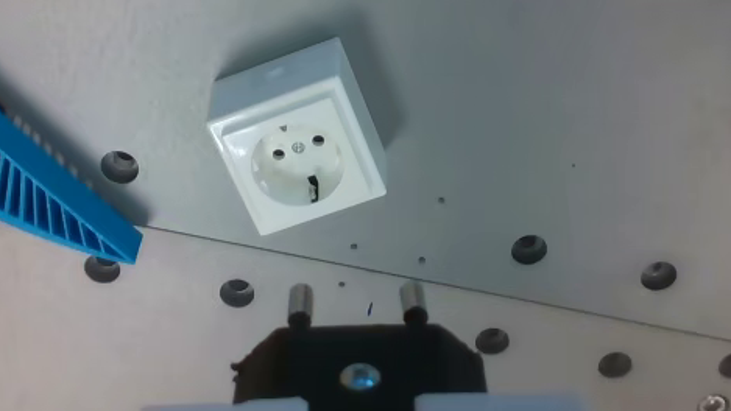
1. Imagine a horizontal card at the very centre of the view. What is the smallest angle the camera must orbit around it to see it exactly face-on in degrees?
Around 30 deg
